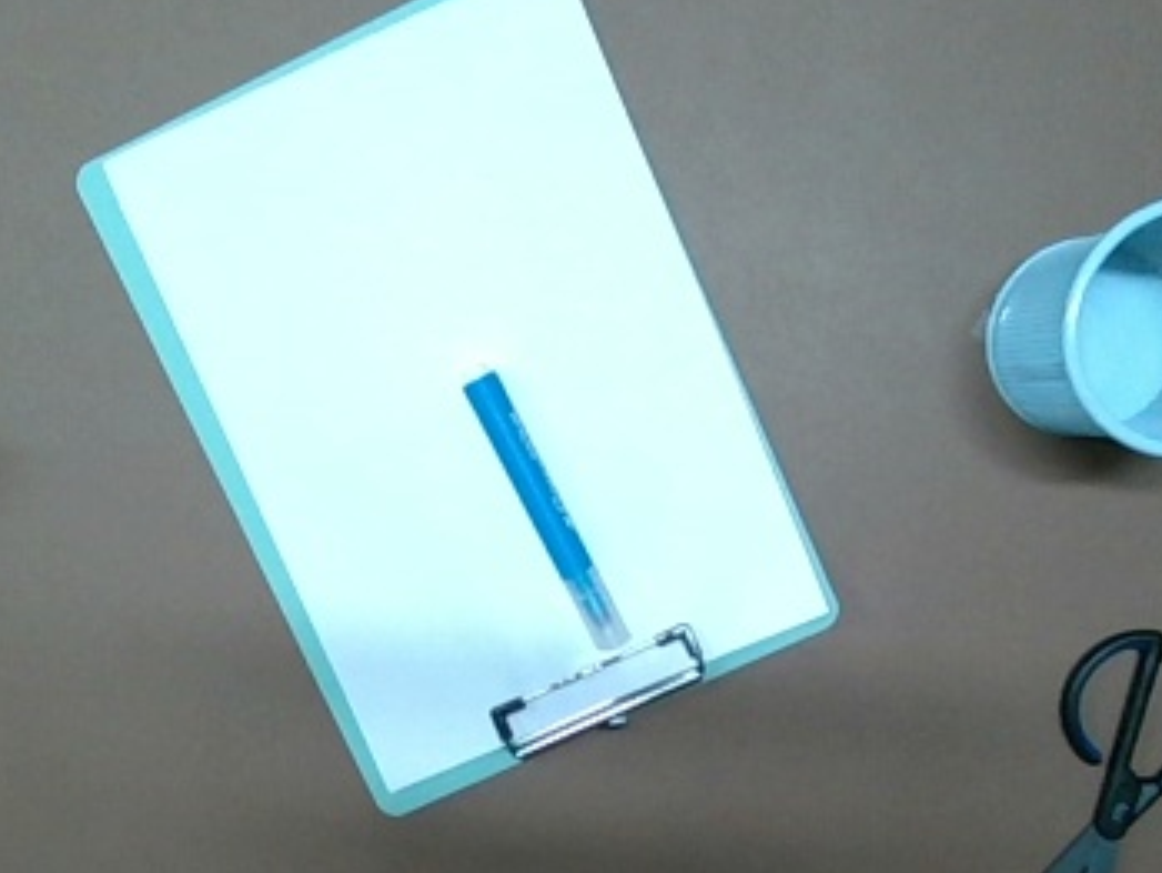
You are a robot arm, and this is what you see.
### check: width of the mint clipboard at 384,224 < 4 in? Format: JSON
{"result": false}

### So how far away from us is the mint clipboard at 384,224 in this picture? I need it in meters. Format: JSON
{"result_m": 0.540}

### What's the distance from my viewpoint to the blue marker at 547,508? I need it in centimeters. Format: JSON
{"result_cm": 54.6}

